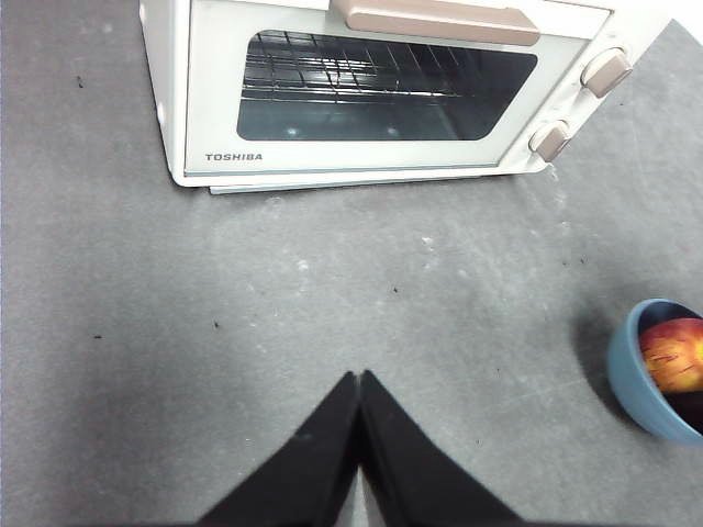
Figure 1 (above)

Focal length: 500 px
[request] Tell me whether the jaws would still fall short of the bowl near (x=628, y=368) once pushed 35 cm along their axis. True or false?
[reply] false
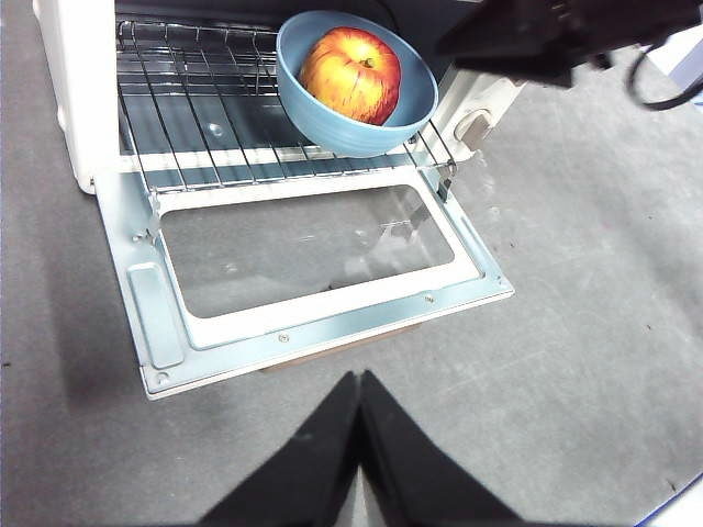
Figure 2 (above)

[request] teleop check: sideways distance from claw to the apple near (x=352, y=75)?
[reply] 0.6 cm left
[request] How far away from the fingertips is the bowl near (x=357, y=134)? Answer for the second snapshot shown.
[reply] 23.3 cm
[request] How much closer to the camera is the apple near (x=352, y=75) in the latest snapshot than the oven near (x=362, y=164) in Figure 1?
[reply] 9.4 cm
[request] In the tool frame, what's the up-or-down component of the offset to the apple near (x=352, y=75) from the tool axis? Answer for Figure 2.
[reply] 7.2 cm up
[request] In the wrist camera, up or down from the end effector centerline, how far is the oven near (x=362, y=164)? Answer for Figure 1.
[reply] 0.1 cm up
